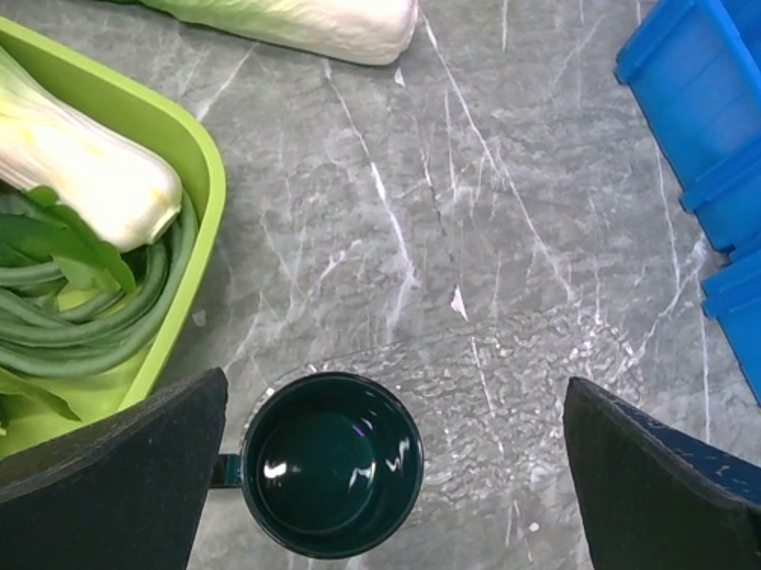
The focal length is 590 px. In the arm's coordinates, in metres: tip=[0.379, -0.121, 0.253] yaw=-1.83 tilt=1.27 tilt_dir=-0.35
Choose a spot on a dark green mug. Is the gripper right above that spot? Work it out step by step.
Dark green mug: at (326, 469)
Where the gripper would land: (302, 482)
Offset right in the picture ≈ 0.013 m
Offset up in the picture ≈ 0.008 m
Picture right, in the arm's axes = (cos(yaw), sin(yaw)) = (cos(-1.83), sin(-1.83)) = (-0.256, -0.967)
Picture up, in the arm's axes = (-sin(yaw), cos(yaw)) = (0.967, -0.256)
Move = offset right * picture right + offset up * picture up = 0.013 * (-0.256, -0.967) + 0.008 * (0.967, -0.256) = (0.004, -0.015) m
New position = tip + move = (0.379, -0.121) + (0.004, -0.015) = (0.383, -0.136) m
Distance to move = sqrt(0.004^2 + (-0.015)^2) = 0.016 m
Lined up (within 0.02 m)? 0.016 < 0.02, so yes
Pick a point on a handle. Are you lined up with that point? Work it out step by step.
Handle: at (226, 477)
Where the gripper would land: (302, 482)
Offset right in the picture ≈ -0.042 m
Offset up in the picture ≈ -0.006 m
Picture right, in the arm's axes = (cos(yaw), sin(yaw)) = (cos(-1.83), sin(-1.83)) = (-0.256, -0.967)
Picture up, in the arm's axes = (-sin(yaw), cos(yaw)) = (0.967, -0.256)
Move = offset right * picture right + offset up * picture up = -0.042 * (-0.256, -0.967) + (-0.006) * (0.967, -0.256) = (0.005, 0.042) m
New position = tip + move = (0.379, -0.121) + (0.005, 0.042) = (0.384, -0.079) m
Distance to move = sqrt(0.005^2 + 0.042^2) = 0.042 m
Lined up (within 0.02 m)? 0.042 >= 0.02, so no
